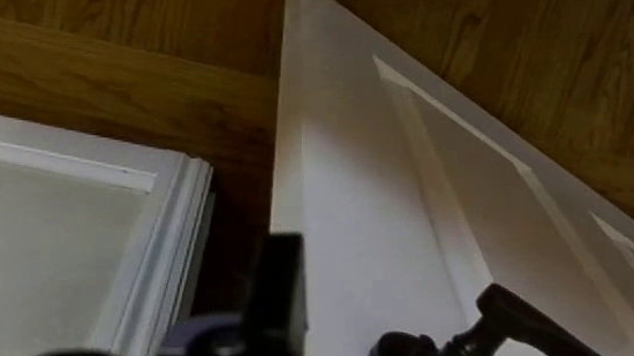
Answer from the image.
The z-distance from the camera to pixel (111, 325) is 0.85 meters.
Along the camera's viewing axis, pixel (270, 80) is 1.24 meters out.
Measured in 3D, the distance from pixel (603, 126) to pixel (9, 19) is 0.88 meters.
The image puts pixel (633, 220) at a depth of 1.34 meters.
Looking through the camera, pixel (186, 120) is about 1.26 meters away.
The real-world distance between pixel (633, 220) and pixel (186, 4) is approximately 0.77 meters.
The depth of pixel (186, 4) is 1.19 meters.
